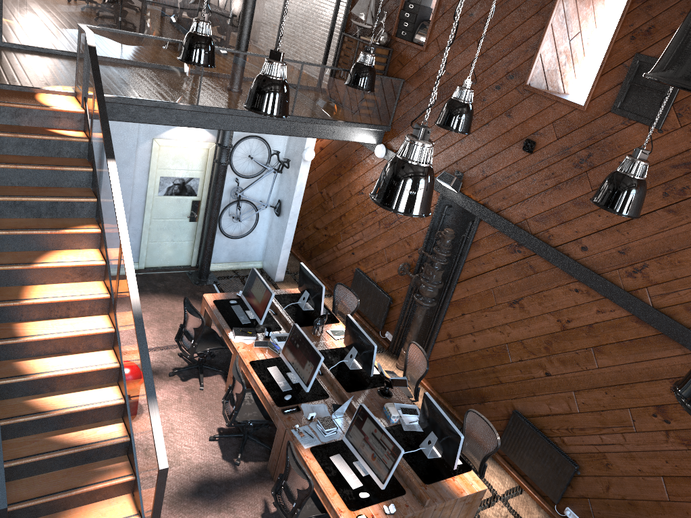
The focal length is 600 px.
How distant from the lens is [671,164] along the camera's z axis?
19.4 ft

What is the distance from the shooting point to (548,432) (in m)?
7.23

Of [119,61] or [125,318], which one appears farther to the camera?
[119,61]

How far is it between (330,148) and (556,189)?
478cm

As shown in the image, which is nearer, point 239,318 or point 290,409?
point 290,409

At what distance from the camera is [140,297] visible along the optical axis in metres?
9.19

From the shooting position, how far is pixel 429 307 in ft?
28.7

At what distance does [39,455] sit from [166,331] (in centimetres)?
356

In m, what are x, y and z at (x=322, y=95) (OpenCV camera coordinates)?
(-0.32, -2.31, 8.46)

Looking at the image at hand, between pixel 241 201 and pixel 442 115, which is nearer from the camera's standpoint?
pixel 442 115

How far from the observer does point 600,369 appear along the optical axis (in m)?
6.63

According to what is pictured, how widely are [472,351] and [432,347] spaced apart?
0.78 m

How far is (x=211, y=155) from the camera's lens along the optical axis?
31.6 ft

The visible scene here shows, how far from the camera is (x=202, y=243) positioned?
10339 millimetres

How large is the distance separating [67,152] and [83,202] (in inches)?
24.4

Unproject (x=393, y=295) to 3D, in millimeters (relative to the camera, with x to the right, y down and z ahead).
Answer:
(756, 574, 9508)

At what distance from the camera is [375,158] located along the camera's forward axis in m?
9.72

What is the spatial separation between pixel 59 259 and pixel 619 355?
19.2 feet

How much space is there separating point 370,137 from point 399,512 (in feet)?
18.7

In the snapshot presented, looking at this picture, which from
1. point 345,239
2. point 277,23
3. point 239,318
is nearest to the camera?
point 239,318

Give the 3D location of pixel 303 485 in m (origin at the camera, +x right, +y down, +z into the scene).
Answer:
(-0.39, 2.08, 5.50)

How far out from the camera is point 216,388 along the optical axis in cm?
776

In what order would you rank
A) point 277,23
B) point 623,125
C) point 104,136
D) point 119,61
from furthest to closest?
point 277,23, point 119,61, point 623,125, point 104,136
